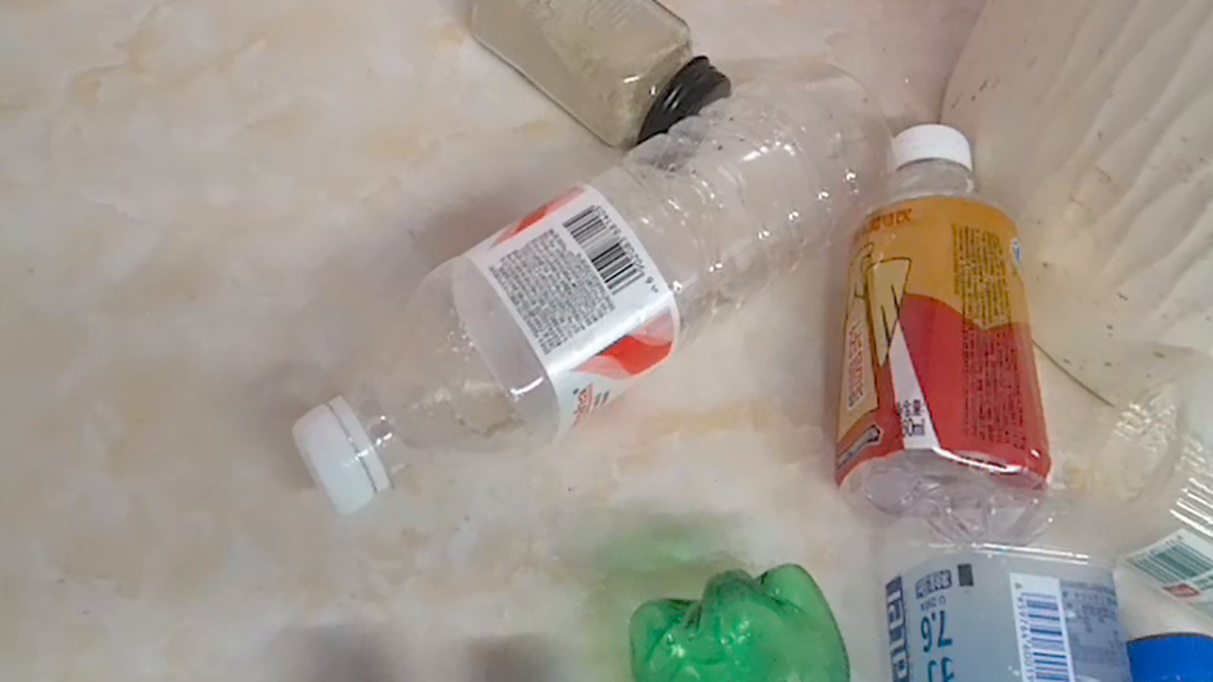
Q1. Determine the physical width of the red-and-white label at x=572, y=271. I need it in cm.
A1. 4.6

Q2. Estimate the camera's range to the red-and-white label at x=572, y=271. I need it in cm.
A2. 32.3

